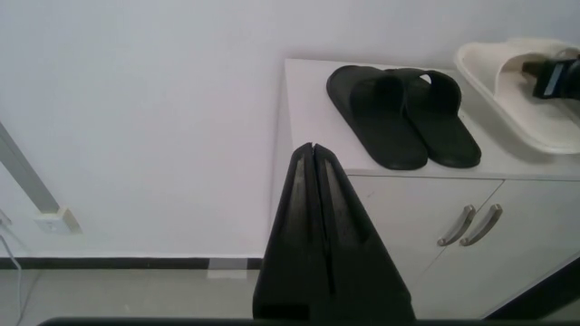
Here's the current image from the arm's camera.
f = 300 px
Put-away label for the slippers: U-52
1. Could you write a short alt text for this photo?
A dark gripper points toward a low white cabinet with black slippers on top, set against a plain pale wall.
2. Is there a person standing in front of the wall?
No, there is nobody standing in front of the wall.
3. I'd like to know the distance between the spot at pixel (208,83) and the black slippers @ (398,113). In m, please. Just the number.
0.380
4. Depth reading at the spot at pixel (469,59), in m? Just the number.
0.447
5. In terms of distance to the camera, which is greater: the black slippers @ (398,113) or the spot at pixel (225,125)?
spot at pixel (225,125)
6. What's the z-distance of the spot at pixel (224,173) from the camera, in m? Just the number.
0.761
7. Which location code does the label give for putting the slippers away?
The label gives the location code U-52.
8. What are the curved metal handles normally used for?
They are normally used for pulling the doors open.
